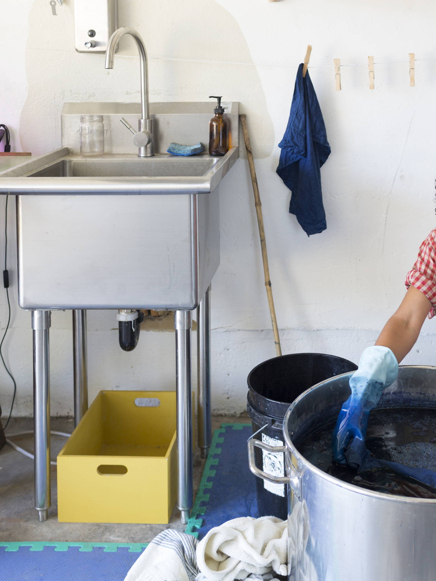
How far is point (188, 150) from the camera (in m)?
2.86
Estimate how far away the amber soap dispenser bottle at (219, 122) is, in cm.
282.6
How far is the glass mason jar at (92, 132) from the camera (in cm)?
289.3
